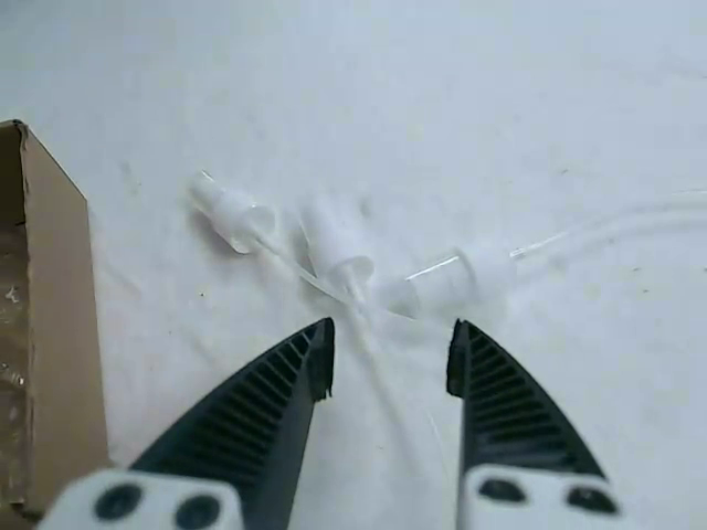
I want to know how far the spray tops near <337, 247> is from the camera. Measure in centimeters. 21.7 cm
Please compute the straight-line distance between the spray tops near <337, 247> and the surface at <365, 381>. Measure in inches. 2.3 in
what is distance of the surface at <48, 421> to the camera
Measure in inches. 6.0 in
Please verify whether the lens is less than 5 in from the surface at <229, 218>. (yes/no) no
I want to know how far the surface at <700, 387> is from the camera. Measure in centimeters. 18.3 cm
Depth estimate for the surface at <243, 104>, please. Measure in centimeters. 26.4 cm
